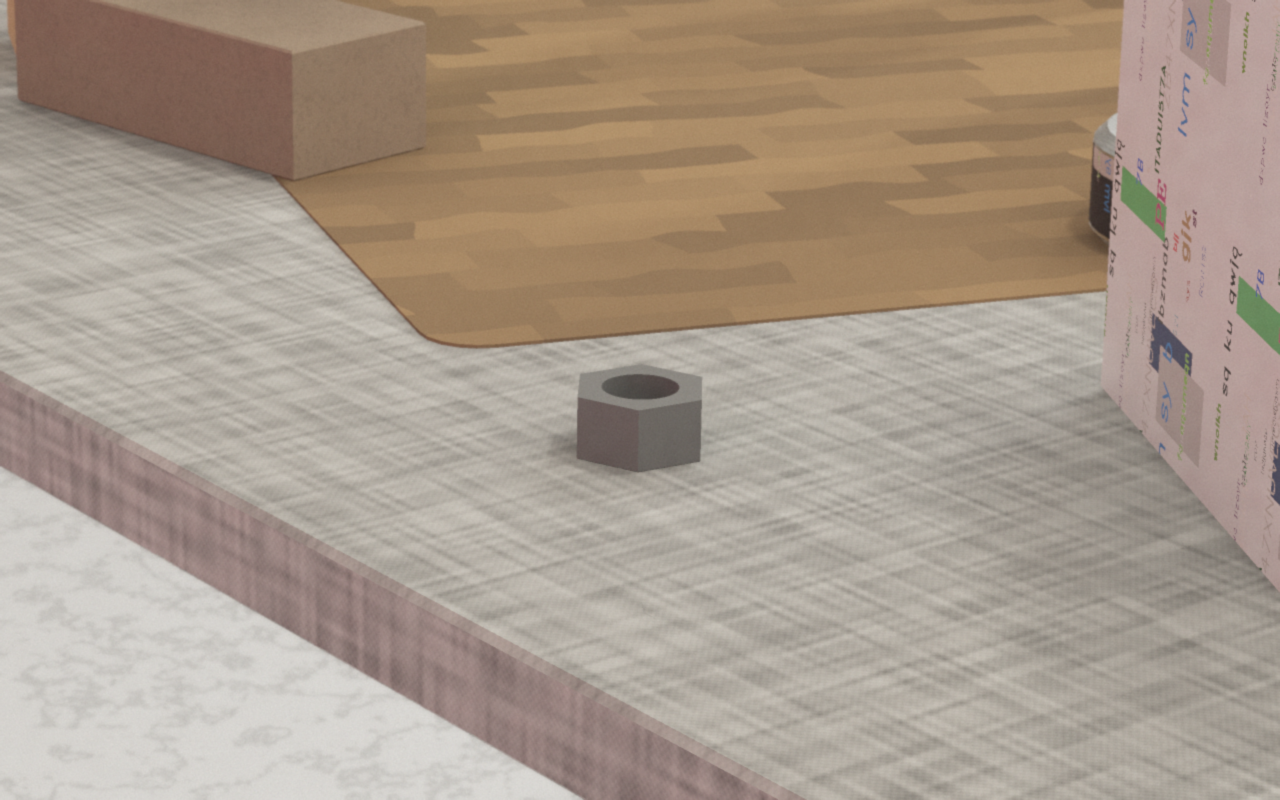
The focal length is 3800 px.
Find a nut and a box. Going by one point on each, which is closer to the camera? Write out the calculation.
Nut: pixel (639, 418), depth: about 97.0 cm
Box: pixel (233, 77), depth: about 122.8 cm
Depths: 97.0 < 122.8
Closer: nut
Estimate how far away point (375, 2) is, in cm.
145.8
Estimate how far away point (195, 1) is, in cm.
126.8
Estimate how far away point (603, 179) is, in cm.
123.0
